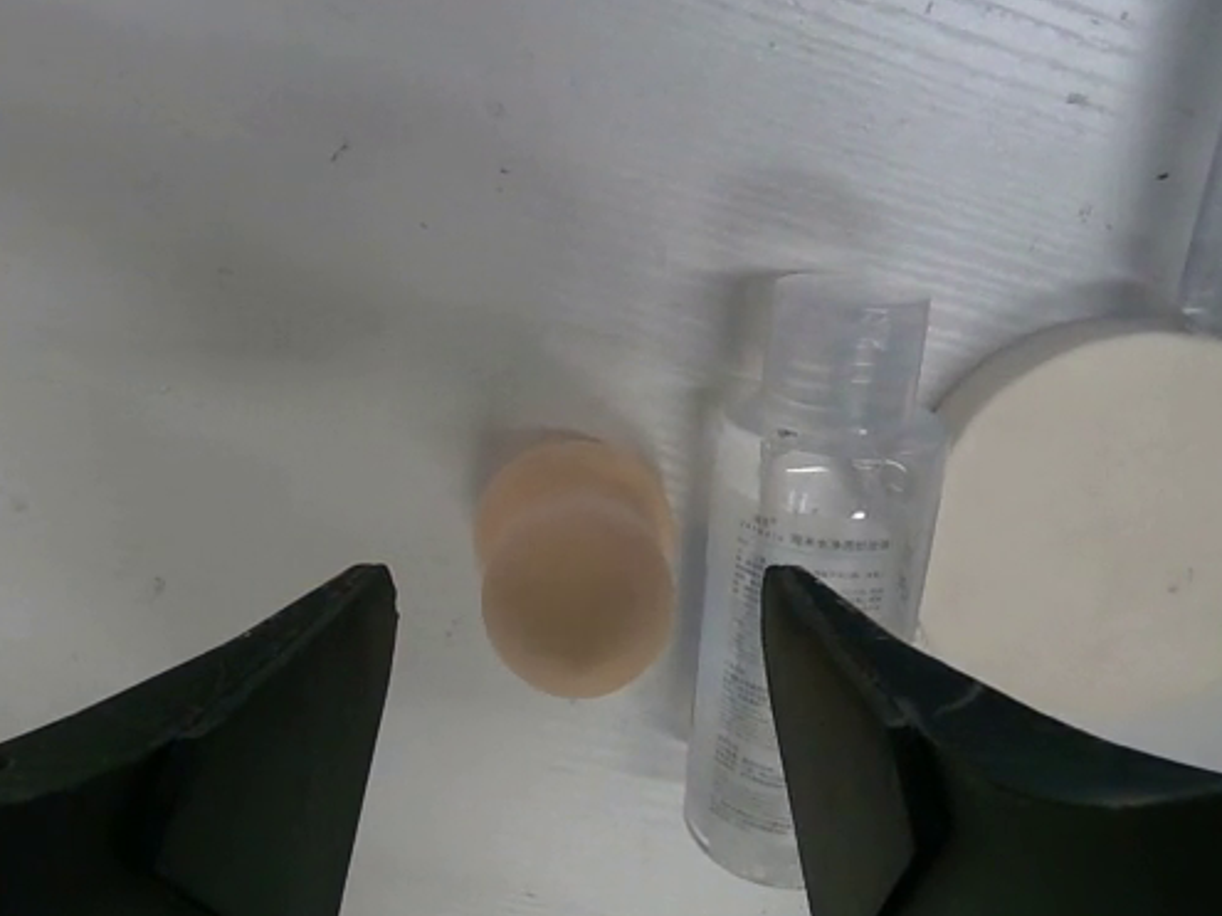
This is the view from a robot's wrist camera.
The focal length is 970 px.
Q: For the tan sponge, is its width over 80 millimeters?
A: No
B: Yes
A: A: No
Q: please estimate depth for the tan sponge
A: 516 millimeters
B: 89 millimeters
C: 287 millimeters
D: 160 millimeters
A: D: 160 millimeters
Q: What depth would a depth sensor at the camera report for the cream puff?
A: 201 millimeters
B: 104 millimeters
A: A: 201 millimeters
